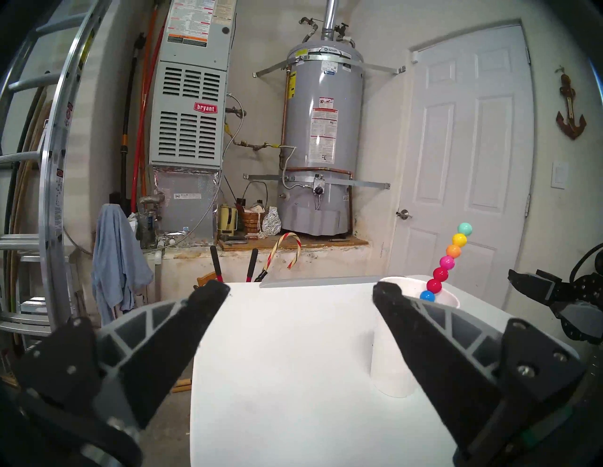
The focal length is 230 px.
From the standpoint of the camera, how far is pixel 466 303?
19.55 inches

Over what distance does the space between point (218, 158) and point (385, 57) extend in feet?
5.047

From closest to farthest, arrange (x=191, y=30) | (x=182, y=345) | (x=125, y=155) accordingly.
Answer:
(x=182, y=345) < (x=191, y=30) < (x=125, y=155)

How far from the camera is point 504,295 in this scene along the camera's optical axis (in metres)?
1.002

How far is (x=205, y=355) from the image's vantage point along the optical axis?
0.275m

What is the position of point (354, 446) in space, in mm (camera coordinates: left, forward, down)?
(-50, 180, 199)

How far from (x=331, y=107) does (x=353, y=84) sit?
0.280m

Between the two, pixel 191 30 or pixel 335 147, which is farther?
pixel 335 147

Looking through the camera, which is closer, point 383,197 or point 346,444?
point 346,444

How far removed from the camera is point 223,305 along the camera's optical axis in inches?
15.60

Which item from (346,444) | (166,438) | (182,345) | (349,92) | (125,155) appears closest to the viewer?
(182,345)

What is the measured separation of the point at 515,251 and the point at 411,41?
5.055 feet

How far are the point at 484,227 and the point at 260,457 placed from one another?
1.407m

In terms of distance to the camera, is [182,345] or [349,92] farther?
[349,92]

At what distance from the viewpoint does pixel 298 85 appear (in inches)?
62.16

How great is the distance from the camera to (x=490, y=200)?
3.537ft

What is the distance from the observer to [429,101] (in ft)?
4.461

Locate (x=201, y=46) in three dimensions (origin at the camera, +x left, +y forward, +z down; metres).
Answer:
(0.506, 0.999, -0.943)

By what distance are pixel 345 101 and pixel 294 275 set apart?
1291mm

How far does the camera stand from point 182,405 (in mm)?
917

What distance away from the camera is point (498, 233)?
104.7cm

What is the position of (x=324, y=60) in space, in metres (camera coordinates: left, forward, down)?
(-0.161, 1.482, -1.213)

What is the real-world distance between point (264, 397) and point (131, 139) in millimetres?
1776
